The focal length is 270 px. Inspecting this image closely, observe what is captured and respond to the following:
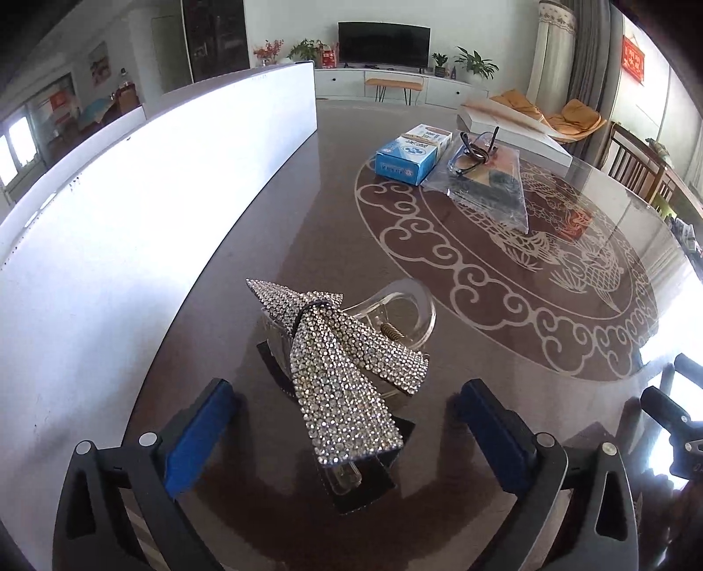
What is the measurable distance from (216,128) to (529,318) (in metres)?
0.226

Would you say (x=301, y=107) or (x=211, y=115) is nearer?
(x=211, y=115)

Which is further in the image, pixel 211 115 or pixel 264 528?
pixel 211 115

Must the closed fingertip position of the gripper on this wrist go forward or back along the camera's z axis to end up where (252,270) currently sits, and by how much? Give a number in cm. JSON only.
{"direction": "forward", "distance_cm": 2.9}

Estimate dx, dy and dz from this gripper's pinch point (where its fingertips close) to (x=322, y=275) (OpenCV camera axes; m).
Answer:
(-0.012, -0.052, 0.025)

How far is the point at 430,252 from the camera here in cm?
16.6

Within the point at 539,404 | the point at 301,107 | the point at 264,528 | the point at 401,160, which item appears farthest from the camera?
the point at 301,107

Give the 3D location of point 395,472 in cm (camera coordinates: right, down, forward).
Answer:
(2.1, 6.9, 9.5)

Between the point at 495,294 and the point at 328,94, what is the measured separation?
9.464 feet

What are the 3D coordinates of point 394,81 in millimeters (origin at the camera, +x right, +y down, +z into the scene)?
(451, -2004, 1783)

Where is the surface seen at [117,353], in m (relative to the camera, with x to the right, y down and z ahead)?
(-0.107, 0.023, 0.094)

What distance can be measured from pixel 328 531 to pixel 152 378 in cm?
11.7

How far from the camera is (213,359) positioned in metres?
0.125

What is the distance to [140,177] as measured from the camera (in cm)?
8.8

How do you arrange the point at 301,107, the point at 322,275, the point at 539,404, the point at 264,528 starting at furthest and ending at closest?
1. the point at 301,107
2. the point at 322,275
3. the point at 539,404
4. the point at 264,528

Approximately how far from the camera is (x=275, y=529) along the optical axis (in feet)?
0.261

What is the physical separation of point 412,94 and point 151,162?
2.766 metres

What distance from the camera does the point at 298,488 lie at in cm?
9.1

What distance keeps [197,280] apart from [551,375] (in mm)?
220

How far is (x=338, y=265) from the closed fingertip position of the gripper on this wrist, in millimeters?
66

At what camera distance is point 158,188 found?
0.336 ft

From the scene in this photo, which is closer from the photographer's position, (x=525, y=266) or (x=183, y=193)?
(x=183, y=193)

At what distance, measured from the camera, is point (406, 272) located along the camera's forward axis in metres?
0.157

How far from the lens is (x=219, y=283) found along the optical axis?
154 millimetres

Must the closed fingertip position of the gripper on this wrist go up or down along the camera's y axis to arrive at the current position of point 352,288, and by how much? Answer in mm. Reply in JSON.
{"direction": "up", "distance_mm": 44}

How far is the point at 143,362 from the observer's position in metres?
0.113

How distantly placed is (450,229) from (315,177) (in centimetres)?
12.8
